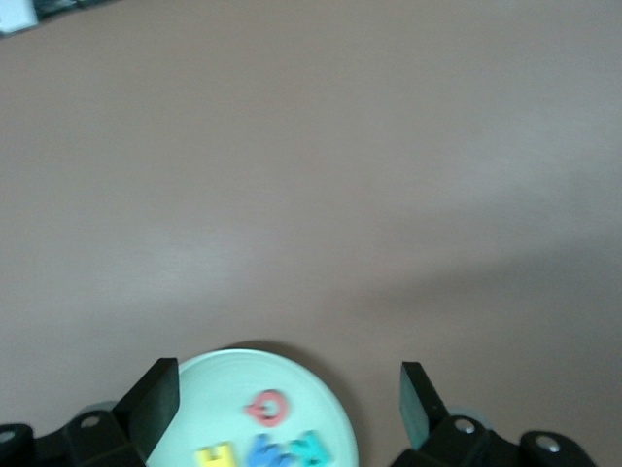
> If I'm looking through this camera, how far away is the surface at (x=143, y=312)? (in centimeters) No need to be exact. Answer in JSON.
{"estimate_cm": 37}
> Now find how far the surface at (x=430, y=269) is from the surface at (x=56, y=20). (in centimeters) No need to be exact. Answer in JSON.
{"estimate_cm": 45}
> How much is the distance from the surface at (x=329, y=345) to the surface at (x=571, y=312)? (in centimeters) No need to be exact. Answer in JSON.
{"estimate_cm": 22}
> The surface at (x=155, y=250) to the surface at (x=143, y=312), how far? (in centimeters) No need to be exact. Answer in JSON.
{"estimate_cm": 6}
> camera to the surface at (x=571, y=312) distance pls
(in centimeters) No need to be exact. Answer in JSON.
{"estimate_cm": 34}
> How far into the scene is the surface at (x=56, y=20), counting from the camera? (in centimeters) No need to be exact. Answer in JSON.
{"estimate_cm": 38}
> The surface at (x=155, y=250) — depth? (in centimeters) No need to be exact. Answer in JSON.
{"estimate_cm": 37}
